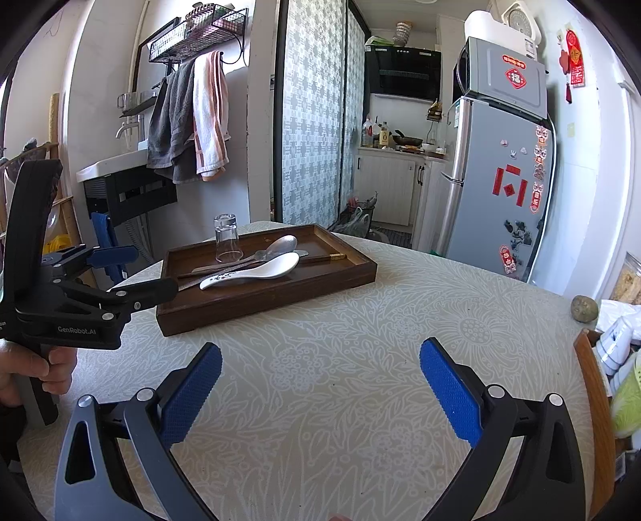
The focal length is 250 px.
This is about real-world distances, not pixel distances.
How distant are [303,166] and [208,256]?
0.947 m

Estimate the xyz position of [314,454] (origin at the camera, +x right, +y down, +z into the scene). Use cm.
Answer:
(-0.4, 12.5, 13.4)

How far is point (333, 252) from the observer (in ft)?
1.264

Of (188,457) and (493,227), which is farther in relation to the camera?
(493,227)

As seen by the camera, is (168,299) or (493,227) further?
(493,227)

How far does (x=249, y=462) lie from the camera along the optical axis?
0.406ft

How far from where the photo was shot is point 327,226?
1696mm

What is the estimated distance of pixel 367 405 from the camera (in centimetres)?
17.0

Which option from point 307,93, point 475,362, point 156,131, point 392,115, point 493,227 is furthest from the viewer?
point 392,115

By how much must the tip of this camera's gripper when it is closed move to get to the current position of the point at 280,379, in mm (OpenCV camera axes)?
(-35, 55, 62)

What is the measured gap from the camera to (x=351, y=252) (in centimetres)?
35.8

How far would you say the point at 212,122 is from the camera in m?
0.534

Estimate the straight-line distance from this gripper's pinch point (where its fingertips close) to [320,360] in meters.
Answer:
0.094

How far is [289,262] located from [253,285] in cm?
5.4

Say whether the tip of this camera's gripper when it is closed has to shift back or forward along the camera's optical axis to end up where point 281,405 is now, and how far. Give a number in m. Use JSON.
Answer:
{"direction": "forward", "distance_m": 0.039}

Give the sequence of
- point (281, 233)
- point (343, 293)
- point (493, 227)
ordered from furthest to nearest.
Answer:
point (493, 227) > point (281, 233) > point (343, 293)

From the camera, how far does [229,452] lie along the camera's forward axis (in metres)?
0.128

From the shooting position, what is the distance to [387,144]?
1915 millimetres

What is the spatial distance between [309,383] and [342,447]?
0.063m

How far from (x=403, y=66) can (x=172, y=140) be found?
234.8 centimetres

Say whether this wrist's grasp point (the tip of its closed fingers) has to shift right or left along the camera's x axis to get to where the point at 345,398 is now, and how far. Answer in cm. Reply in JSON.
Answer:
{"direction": "right", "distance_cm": 1.9}

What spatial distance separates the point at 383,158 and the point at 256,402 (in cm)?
210.6

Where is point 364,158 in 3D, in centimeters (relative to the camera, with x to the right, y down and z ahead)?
(38.2, -96.6, 194.2)

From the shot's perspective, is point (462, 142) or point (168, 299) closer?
point (168, 299)

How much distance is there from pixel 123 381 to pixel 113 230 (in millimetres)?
850

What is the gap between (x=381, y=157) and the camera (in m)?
1.895

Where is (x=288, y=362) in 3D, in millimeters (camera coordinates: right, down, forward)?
(-28, 82, 208)
